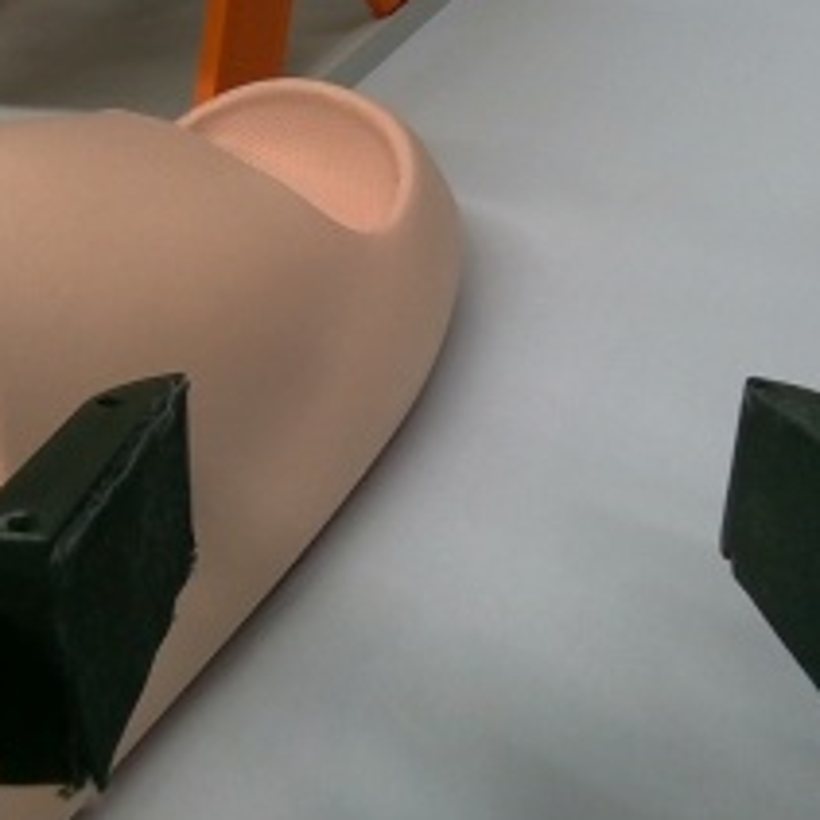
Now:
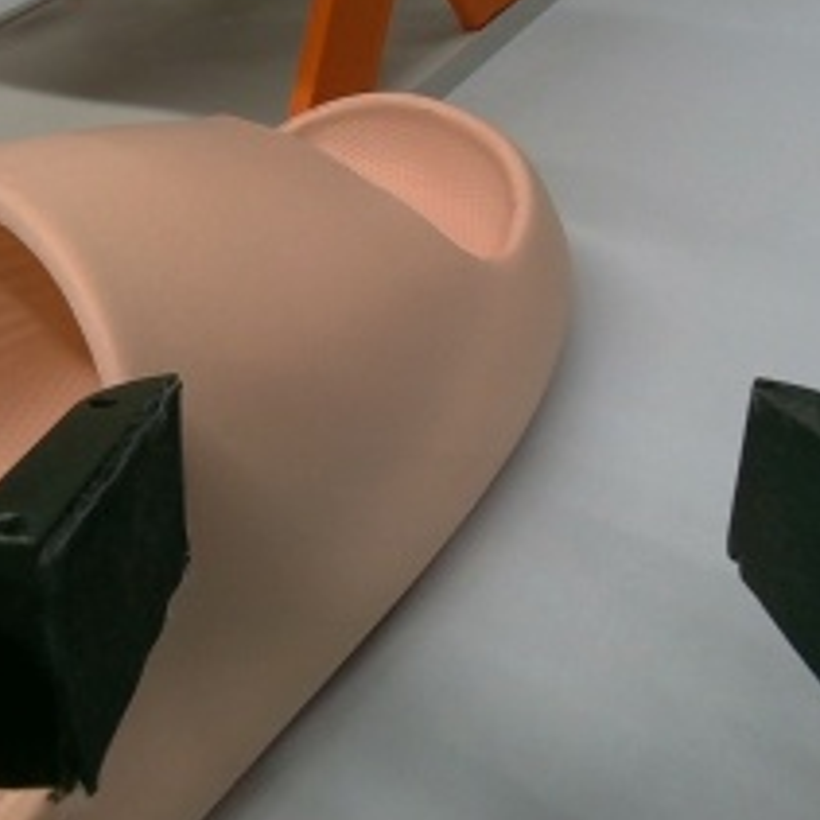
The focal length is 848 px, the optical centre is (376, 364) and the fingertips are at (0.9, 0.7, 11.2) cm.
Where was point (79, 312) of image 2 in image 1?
out of view
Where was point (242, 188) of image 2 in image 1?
[108, 175]
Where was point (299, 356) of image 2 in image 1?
[162, 333]
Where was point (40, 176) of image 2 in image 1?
out of view
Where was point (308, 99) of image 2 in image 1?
[211, 91]
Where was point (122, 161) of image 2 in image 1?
out of view
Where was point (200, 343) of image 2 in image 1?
[56, 325]
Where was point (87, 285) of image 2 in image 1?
out of view
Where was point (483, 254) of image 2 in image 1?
[363, 228]
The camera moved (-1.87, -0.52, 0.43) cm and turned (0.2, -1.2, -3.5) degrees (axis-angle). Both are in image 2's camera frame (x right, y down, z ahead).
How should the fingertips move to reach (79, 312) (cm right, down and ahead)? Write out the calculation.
Match in image 1: out of view, so can't triangulate
Depth ≈ 9.3 cm
Right of the camera = (x − centre x) × depth ÷ focal length = (79 − 376) × 9.3 ÷ 848 = -3.3 cm
Down from the camera = (y − centre y) × depth ÷ focal length = (312 − 364) × 9.3 ÷ 848 = -0.6 cm
Offset = (right, down, depth) − fingertips = (-3.3, -0.6, 9.3) − (0.9, 0.7, 11.2) = (-4.2, -1.3, -1.9) cm
Between the fingers? maybe
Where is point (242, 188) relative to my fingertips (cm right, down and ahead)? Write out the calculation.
Match in image 1: (108, 175)
Lens distortion: small
Corrected for the turn = (108, 175) rotated by (-0.2, 1.2, 3.5) degrees = (139, 164)
Shift in x = 139 − 242 = -103 px
Pixels from centre = 139 − 376 = -237 px
Depth = (focal length × move right − pixels from centre × move ahead) ÷ shift = (848 × (-1.87) − (-237) × 0.43) ÷ (-103) = (-1585.76 − (-101.91)) ÷ (-103) = -1483.85 ÷ (-103) = 14.4 cm
Right of the camera = (x − centre x) × depth ÷ focal length = (242 − 376) × 14.4 ÷ 848 = -2.3 cm
Down from the camera = (y − centre y) × depth ÷ focal length = (188 − 364) × 14.4 ÷ 848 = -3.0 cm
Offset = (right, down, depth) − fingertips = (-2.3, -3.0, 14.4) − (0.9, 0.7, 11.2) = (-3.2, -3.7, 3.2) cm
Between the fingers? no
